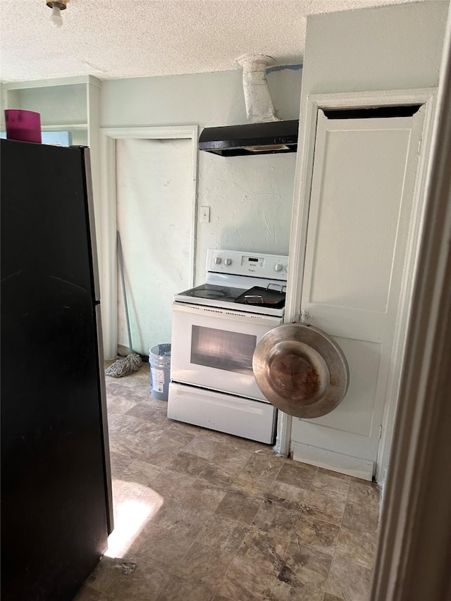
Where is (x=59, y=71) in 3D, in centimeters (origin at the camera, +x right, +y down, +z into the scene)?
(-127, -175, 318)

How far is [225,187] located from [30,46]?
1.52 metres

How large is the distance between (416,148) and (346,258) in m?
0.61

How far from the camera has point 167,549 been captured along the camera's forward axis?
5.99 feet

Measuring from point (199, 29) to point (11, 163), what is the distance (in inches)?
62.7

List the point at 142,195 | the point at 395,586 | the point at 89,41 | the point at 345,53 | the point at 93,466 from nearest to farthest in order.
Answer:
1. the point at 395,586
2. the point at 93,466
3. the point at 345,53
4. the point at 89,41
5. the point at 142,195

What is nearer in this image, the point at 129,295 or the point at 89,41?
the point at 89,41

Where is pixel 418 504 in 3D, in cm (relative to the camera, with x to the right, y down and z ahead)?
(23, 24, 49)

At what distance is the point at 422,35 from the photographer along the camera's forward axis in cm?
189

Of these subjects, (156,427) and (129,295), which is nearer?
(156,427)

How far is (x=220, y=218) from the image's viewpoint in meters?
3.16

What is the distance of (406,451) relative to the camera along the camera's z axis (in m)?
0.49

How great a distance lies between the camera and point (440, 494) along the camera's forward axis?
48 centimetres

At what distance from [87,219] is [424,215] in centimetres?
125

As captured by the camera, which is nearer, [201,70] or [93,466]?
[93,466]

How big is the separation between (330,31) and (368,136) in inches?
21.1

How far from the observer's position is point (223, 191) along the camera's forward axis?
3.11 metres

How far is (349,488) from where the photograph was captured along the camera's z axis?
228 centimetres

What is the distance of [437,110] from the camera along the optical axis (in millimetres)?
460

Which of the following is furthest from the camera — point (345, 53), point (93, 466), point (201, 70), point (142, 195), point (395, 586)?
point (142, 195)

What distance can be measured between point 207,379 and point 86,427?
1.23 metres

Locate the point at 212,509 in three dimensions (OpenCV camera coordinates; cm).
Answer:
(-6, 104, 207)

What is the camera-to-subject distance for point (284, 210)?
293 centimetres
